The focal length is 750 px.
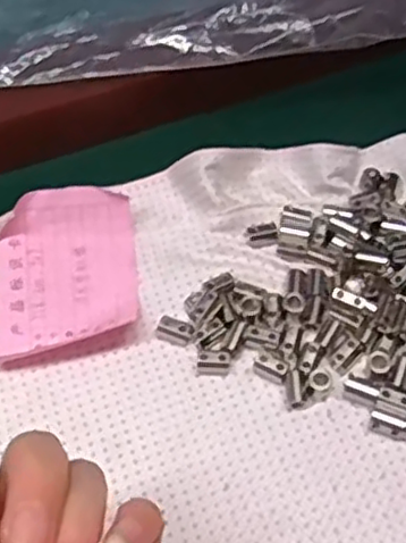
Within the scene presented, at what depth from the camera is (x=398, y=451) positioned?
1.019 ft

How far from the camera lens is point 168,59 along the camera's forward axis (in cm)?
36.3

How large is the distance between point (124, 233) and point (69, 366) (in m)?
0.069

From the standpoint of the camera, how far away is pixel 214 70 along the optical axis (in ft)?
1.214

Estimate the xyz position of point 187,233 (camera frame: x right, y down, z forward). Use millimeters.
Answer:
(-8, -19, 369)

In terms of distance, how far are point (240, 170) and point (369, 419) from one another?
13.6 cm

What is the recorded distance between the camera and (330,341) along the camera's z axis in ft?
1.099

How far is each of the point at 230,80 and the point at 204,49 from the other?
0.077ft

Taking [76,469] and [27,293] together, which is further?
[27,293]

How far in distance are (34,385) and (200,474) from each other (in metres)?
0.082

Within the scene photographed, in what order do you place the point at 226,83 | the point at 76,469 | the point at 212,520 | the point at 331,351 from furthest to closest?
1. the point at 226,83
2. the point at 331,351
3. the point at 212,520
4. the point at 76,469

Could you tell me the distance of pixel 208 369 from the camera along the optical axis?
13.02 inches

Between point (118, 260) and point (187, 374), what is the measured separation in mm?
66

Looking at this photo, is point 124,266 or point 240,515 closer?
point 240,515

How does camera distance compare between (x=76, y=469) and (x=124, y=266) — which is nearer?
(x=76, y=469)

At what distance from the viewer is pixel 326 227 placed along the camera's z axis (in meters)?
0.358

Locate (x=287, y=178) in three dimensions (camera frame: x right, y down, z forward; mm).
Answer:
(43, -47, 380)

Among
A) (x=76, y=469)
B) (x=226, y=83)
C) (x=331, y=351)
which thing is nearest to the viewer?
(x=76, y=469)

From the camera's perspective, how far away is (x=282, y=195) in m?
0.376

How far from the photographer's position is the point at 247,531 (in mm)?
298

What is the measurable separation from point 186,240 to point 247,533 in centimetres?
13.9

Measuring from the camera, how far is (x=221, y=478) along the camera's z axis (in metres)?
0.310

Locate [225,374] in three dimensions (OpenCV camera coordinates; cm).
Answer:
(1.0, 4.5, 33.2)
